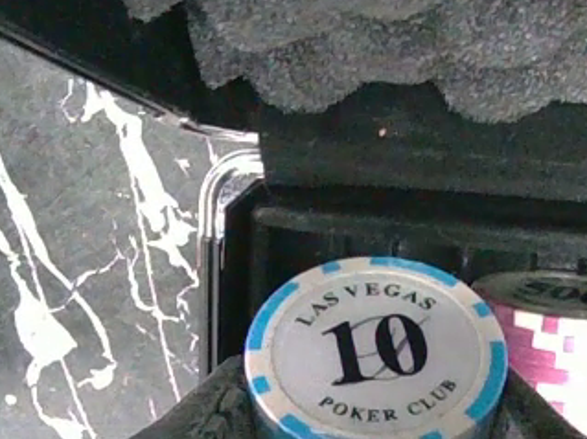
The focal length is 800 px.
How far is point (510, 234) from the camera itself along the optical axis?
0.15 m

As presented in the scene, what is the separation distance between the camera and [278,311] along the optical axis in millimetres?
129

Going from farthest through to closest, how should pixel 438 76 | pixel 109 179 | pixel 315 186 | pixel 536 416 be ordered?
1. pixel 109 179
2. pixel 315 186
3. pixel 438 76
4. pixel 536 416

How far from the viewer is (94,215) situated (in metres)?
0.21

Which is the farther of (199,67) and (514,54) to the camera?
(199,67)

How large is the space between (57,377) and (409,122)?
5.05 inches

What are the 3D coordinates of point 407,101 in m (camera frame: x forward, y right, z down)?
(0.147, 0.021, -0.021)

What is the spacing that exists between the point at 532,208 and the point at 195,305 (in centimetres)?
9.6

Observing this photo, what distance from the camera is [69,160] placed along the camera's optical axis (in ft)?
0.69

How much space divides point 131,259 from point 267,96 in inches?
3.15

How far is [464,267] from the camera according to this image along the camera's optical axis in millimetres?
163

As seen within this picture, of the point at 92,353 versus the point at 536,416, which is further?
the point at 92,353

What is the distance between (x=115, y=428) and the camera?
221 millimetres

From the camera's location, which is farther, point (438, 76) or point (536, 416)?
point (438, 76)

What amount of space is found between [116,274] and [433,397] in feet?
0.38

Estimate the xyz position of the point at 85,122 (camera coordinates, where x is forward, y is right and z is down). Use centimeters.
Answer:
(20.6, -5.1, -2.4)

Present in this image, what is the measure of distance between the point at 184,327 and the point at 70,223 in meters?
0.04

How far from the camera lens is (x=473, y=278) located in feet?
0.54

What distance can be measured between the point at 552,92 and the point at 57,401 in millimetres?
158

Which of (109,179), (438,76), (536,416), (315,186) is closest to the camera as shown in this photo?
(536,416)

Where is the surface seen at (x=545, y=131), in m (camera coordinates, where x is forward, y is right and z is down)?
(0.143, 0.046, -0.016)

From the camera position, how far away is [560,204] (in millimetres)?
148

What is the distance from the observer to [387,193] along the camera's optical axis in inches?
6.08
